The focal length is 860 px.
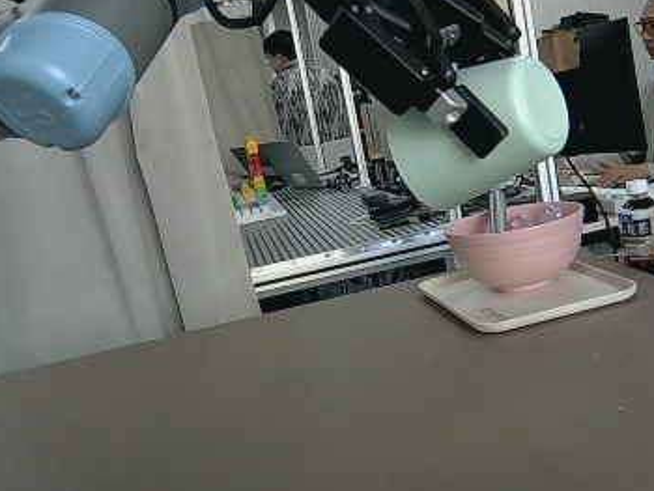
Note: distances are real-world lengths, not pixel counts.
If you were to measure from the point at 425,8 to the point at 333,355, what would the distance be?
0.663 meters

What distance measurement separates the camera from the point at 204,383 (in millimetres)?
1081

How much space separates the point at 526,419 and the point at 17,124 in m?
0.500

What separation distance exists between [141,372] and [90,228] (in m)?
0.796

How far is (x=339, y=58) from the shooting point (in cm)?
48.3

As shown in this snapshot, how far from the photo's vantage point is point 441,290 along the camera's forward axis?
4.212ft

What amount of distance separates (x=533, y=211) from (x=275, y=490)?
2.298ft

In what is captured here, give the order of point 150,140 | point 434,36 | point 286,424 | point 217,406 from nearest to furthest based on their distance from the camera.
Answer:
1. point 434,36
2. point 286,424
3. point 217,406
4. point 150,140

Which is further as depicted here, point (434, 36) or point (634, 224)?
point (634, 224)

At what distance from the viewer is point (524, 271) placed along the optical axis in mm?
1155

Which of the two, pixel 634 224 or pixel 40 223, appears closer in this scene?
pixel 634 224

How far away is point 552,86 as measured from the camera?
0.509 m

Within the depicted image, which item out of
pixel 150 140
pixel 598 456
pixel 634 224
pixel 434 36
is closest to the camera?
pixel 434 36

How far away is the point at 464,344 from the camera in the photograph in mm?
1013

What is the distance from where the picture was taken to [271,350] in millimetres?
1170

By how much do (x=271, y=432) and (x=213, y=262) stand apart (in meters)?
1.089

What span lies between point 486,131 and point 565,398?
402mm

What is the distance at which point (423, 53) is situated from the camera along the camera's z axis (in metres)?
0.474

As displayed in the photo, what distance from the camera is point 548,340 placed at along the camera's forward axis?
965mm

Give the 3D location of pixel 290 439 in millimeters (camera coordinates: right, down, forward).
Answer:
(-35, 189, 842)

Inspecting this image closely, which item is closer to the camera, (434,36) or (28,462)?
(434,36)

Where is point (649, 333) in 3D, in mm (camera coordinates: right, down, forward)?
(351, 96, 922)

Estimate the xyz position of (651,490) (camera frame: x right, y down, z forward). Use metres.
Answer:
(0.231, 0.175, 0.603)
